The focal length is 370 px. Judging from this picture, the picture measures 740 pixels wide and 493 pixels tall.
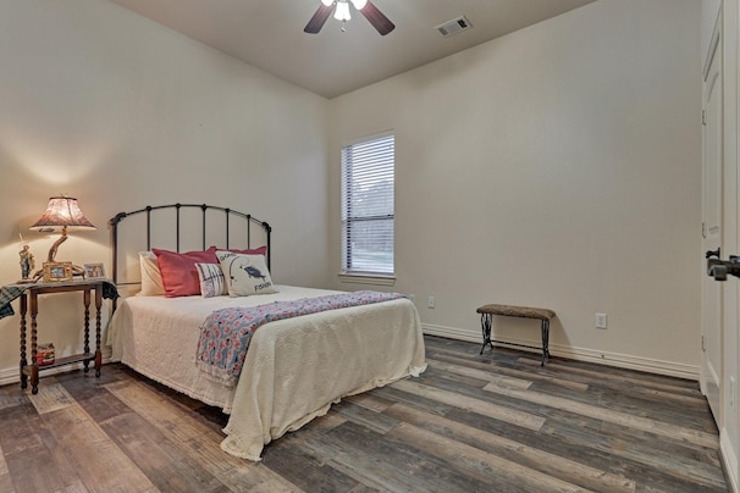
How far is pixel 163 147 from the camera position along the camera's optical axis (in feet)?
11.4

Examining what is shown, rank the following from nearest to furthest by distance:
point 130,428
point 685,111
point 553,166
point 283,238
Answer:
point 130,428, point 685,111, point 553,166, point 283,238

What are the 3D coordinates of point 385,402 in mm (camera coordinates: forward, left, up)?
(2360, -100, -996)

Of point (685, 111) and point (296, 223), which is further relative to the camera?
point (296, 223)

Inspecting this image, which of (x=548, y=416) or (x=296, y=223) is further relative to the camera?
(x=296, y=223)

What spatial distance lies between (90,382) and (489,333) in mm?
3245

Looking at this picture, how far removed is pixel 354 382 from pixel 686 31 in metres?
3.48

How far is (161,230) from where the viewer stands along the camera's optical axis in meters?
3.50

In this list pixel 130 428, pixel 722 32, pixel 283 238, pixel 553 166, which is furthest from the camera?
pixel 283 238

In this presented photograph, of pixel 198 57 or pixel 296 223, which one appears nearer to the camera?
pixel 198 57

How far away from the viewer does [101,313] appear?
10.3 ft

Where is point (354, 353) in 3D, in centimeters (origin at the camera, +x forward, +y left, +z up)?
(244, 10, -71)

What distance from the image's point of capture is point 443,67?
3982 millimetres

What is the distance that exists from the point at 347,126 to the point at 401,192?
1.29m

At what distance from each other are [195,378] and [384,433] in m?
1.16

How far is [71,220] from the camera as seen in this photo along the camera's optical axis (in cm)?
268

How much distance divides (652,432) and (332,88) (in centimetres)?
459

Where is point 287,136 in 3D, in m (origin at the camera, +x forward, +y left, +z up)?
(4.57, 1.00, 1.35)

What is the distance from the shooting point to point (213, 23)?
342cm

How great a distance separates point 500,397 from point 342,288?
112 inches

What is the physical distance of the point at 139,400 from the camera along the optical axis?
240 cm

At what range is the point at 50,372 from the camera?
288 cm

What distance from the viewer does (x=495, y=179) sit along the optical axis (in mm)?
3617
